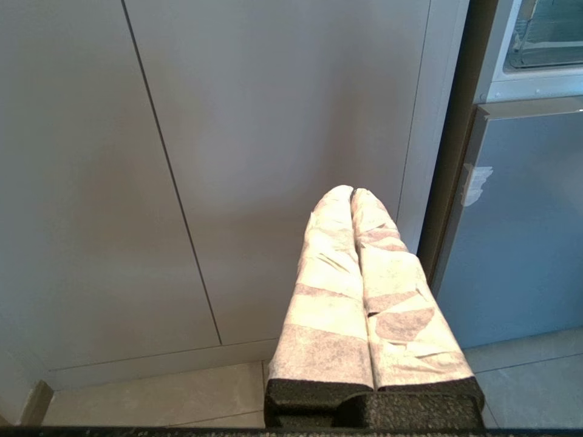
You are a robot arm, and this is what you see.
### Need depth of the cabinet doors near (109, 182) from the camera. [centimetres]
71.8 centimeters

### How far is pixel (114, 403) beyond pixel (359, 94) as seen from the camera, in centimetres?
41.0 centimeters

### How far into the scene is pixel (5, 315), counting from the camera, in centimetres?
89.1 centimeters

### What's the camera's distance to pixel (24, 153), in centimetres?
66.1 centimeters

### Tell me the distance from the viewpoint to pixel (218, 77). [centimetres]
63.2 centimeters

### Compare the depth of pixel (517, 225) and pixel (139, 26); which is closer to the camera?
pixel (139, 26)

### What distance separates the cabinet doors near (109, 182) from pixel (359, 94), in centimetres?
46.5 centimeters

